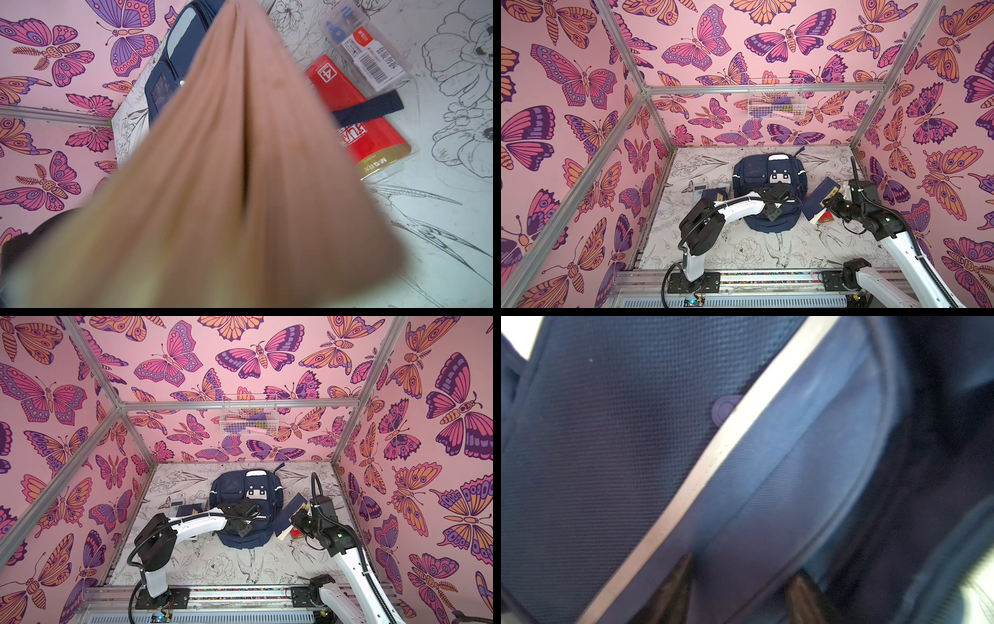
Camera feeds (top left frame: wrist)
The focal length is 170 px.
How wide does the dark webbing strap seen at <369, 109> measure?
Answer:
around 0.9 inches
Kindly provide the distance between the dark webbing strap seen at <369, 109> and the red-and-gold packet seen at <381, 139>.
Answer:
around 1.5 inches
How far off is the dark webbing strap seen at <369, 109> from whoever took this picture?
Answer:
around 8.6 inches
